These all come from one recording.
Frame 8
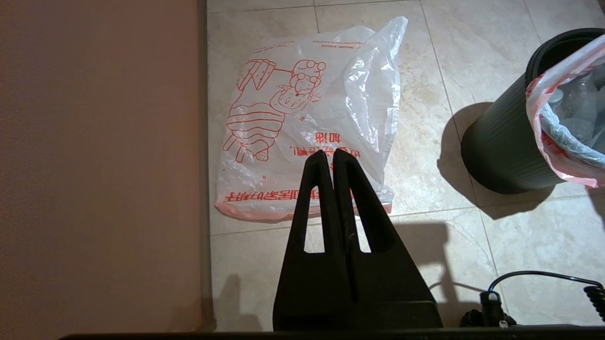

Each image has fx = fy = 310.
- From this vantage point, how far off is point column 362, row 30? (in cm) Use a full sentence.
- Point column 362, row 30 has a depth from the camera of 65cm.
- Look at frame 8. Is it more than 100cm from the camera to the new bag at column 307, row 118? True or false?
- false
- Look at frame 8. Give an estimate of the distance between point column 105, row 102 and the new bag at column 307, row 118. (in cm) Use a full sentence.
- Between point column 105, row 102 and the new bag at column 307, row 118, the distance is 35cm.
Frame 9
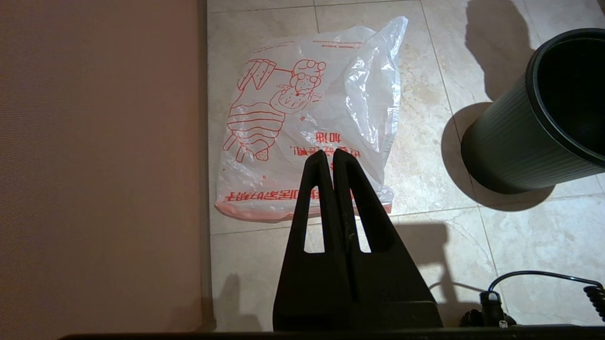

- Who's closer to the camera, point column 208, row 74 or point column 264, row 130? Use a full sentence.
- Between point column 208, row 74 and point column 264, row 130, the one that comes first in depth is point column 264, row 130.
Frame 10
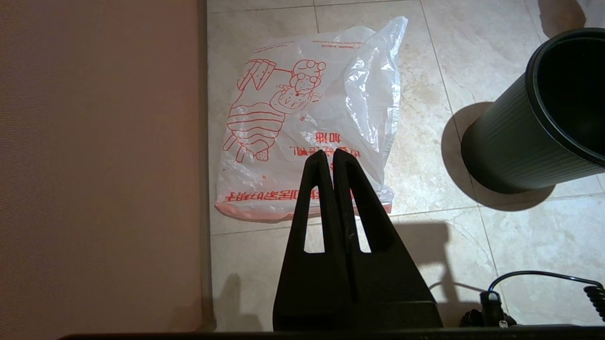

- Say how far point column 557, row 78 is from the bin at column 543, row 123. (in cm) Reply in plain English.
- Straight-line distance, point column 557, row 78 to the bin at column 543, row 123: 23cm.
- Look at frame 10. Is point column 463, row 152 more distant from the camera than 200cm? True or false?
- false
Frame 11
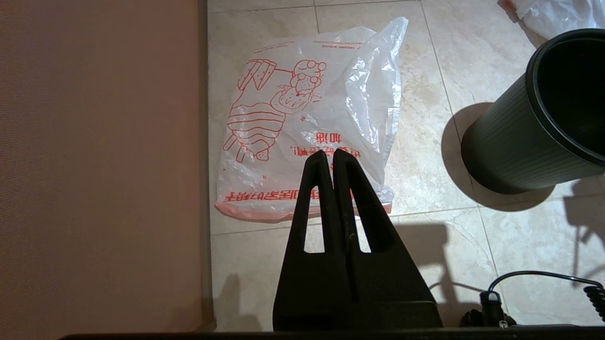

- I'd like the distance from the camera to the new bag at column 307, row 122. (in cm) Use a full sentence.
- Seen from the camera, the new bag at column 307, row 122 lies at a depth of 62cm.
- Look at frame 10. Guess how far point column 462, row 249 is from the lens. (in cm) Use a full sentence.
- The distance from the camera to point column 462, row 249 is 69cm.
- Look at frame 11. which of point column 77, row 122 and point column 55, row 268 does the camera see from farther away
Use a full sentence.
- When point column 77, row 122 and point column 55, row 268 are compared by camera distance, the farther is point column 77, row 122.
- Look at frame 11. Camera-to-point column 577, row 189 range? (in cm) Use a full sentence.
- In camera coordinates, point column 577, row 189 has a depth of 74cm.
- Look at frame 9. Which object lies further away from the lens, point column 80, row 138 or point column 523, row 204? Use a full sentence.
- Of point column 80, row 138 and point column 523, row 204, the one farther from the camera is point column 523, row 204.
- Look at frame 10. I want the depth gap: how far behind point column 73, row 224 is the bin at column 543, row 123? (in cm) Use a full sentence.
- The front-to-back separation from point column 73, row 224 back to the bin at column 543, row 123 is 18cm.
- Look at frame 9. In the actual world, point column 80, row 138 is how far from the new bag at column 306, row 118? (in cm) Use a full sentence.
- The straight-line distance between point column 80, row 138 and the new bag at column 306, row 118 is 39cm.
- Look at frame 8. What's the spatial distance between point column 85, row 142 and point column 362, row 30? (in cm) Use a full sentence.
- A string stretched from point column 85, row 142 to point column 362, row 30 would measure 56cm.
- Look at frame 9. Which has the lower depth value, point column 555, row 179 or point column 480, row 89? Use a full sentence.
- Looking at point column 555, row 179 and point column 480, row 89, the camera sits closer to point column 555, row 179.
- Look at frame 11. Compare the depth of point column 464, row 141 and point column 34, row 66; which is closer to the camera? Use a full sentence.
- Point column 464, row 141 and point column 34, row 66 differ in depth, and the closer of them is point column 34, row 66.
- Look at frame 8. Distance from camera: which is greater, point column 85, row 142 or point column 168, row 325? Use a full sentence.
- Out of point column 85, row 142 and point column 168, row 325, the one further from the camera is point column 168, row 325.
